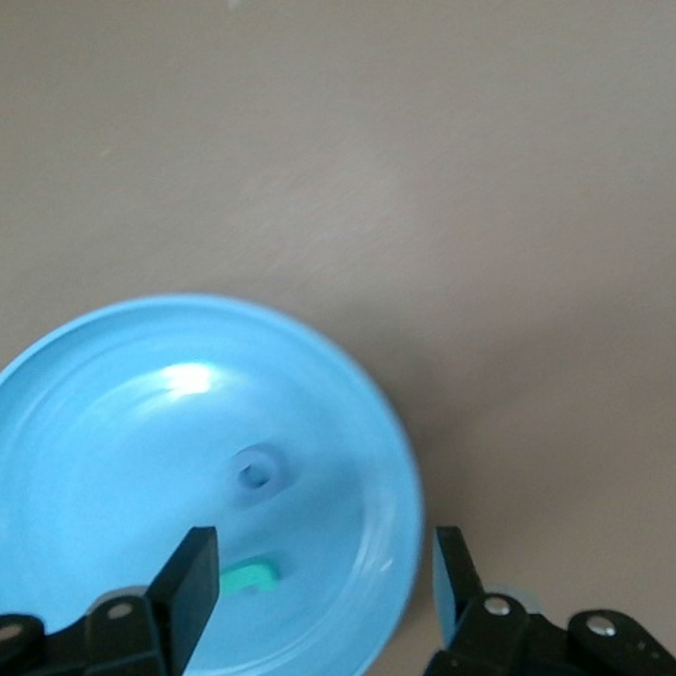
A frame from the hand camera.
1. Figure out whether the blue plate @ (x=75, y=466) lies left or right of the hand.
left
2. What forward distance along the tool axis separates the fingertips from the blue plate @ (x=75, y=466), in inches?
3.0
